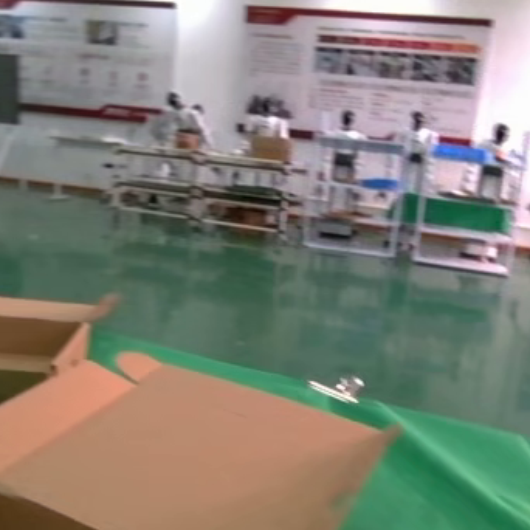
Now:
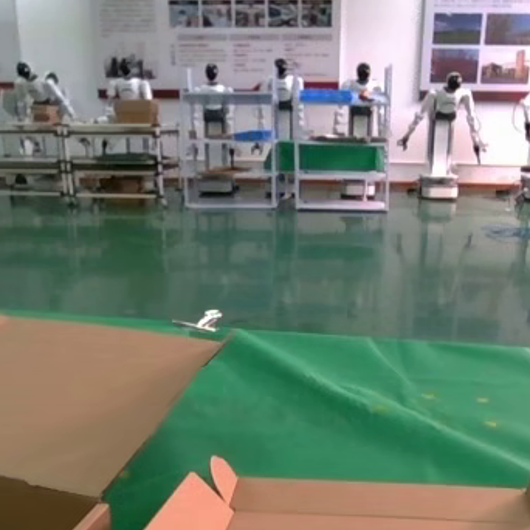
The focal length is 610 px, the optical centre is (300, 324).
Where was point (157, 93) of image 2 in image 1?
[292, 133]
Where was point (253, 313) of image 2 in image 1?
[355, 361]
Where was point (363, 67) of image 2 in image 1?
[501, 128]
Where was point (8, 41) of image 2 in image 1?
[164, 72]
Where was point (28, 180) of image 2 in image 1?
[160, 200]
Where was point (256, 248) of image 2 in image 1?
[366, 295]
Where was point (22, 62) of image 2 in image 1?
[173, 92]
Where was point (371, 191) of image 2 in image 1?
[492, 253]
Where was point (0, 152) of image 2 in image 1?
[140, 172]
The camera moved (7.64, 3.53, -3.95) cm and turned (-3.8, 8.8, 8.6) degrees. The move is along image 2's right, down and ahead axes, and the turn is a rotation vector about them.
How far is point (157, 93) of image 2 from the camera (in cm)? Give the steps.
In image 1: (292, 133)
Lens distortion: small
With the camera's turn undone = (292, 133) rotated by (3.8, -8.8, -8.6) degrees = (163, 94)
Parallax in x = 163 - 157 = 6 px, too small to triangulate
Estimated depth ~ 574.2 cm
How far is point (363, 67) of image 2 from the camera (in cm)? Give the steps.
In image 1: (501, 128)
Lens distortion: small
With the camera's turn undone = (501, 128) rotated by (3.8, -8.8, -8.6) degrees = (372, 69)
Parallax in x = 372 - 363 = 9 px, too small to triangulate
Estimated depth ~ 487.6 cm
